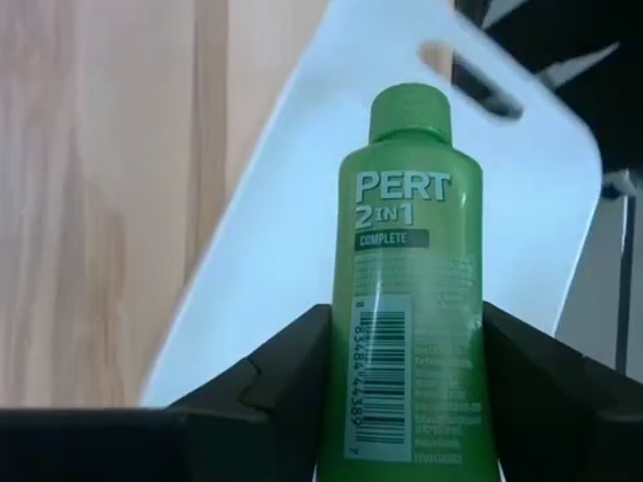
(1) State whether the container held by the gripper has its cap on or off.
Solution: Its cap is on.
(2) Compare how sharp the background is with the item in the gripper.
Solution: The background is blurrier than the held item, whose large lettering is readable.
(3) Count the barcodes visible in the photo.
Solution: One barcode
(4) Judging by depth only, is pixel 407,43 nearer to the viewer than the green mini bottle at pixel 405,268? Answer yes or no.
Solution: no
